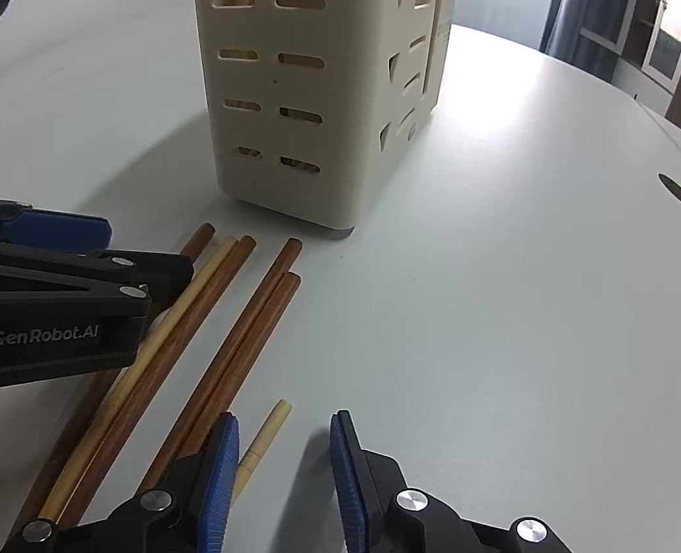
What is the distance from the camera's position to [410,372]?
0.142m

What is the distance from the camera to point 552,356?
153 millimetres

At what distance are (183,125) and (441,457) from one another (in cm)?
26.7

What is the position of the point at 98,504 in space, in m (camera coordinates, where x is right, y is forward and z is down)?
(-0.080, 0.098, 0.074)

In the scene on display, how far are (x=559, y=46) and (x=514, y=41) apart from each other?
0.413m

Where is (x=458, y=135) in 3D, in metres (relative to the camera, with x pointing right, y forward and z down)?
(0.089, 0.274, -0.106)

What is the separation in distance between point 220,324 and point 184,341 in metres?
0.016

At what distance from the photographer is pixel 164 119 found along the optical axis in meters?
0.269

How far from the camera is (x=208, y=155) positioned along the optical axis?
232 mm

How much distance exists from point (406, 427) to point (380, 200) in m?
0.123

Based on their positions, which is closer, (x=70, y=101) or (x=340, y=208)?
(x=340, y=208)

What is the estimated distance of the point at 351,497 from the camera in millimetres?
80

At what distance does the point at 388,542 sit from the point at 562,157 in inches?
12.65

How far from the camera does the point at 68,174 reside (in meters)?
0.218

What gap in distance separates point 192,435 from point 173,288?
0.061m

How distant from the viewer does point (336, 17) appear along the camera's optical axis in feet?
0.392

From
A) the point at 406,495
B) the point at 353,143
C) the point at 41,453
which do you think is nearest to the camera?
the point at 406,495

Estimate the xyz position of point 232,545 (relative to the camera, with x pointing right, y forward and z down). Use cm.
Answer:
(-3.1, 9.5, 7.9)

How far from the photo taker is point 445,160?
246mm

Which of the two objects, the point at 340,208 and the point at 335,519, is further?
the point at 340,208

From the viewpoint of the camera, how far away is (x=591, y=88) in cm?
49.1

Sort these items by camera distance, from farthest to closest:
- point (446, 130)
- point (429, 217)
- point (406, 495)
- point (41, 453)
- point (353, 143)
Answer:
point (446, 130) → point (429, 217) → point (353, 143) → point (41, 453) → point (406, 495)
